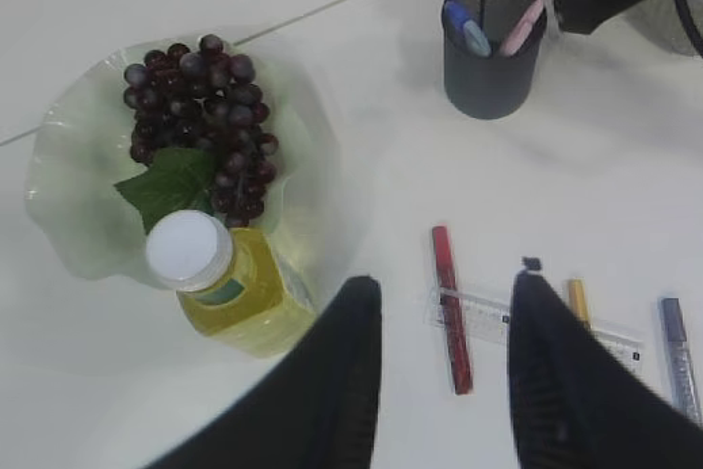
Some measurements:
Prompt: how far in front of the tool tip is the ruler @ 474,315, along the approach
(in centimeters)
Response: roughly 34 centimeters

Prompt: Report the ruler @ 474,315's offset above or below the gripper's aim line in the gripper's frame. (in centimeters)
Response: down by 24 centimeters

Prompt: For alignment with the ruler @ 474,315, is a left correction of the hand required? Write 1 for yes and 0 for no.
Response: 0

